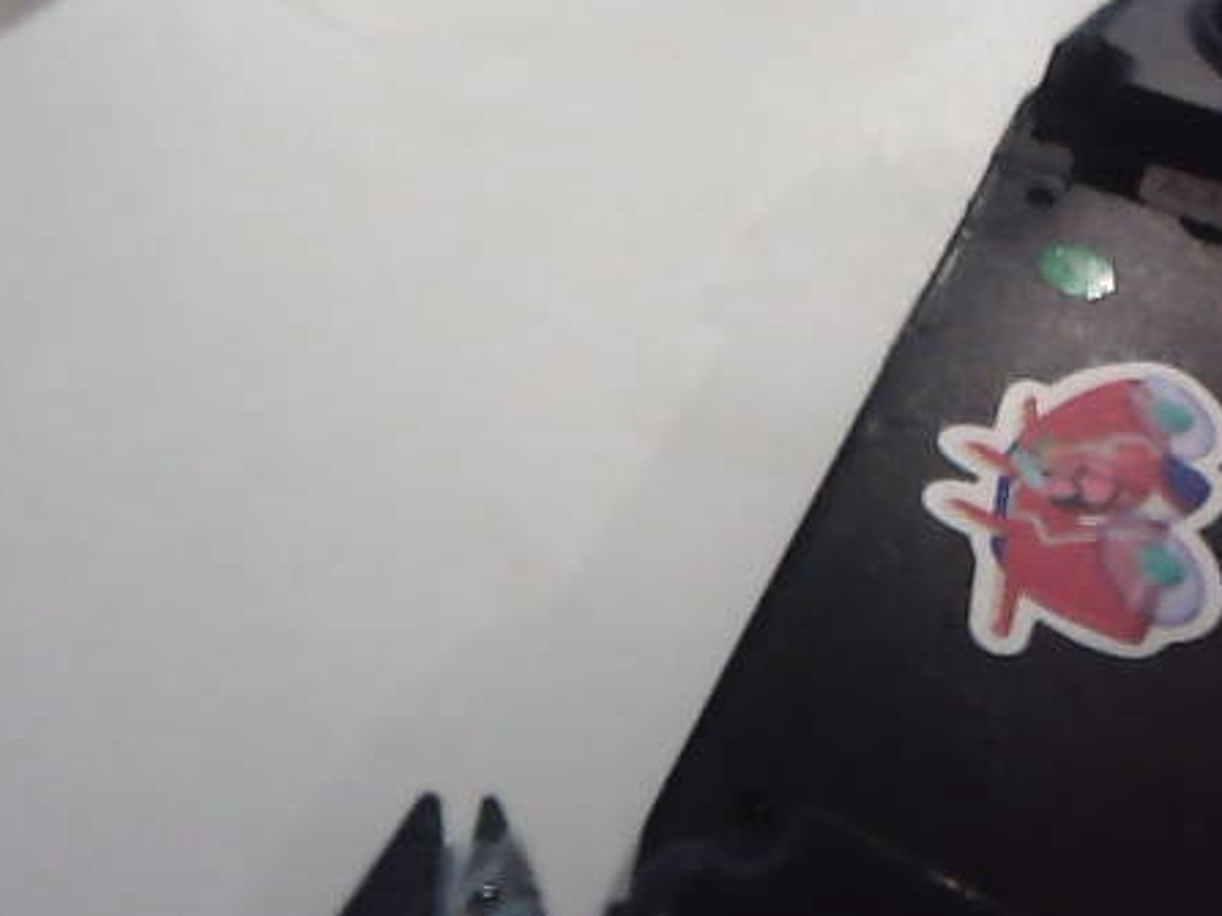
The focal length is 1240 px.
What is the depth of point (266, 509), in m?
0.17
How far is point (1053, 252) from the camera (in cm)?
17.9
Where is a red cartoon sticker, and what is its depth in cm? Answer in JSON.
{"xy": [1086, 507], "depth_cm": 15.0}
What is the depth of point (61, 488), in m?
0.17
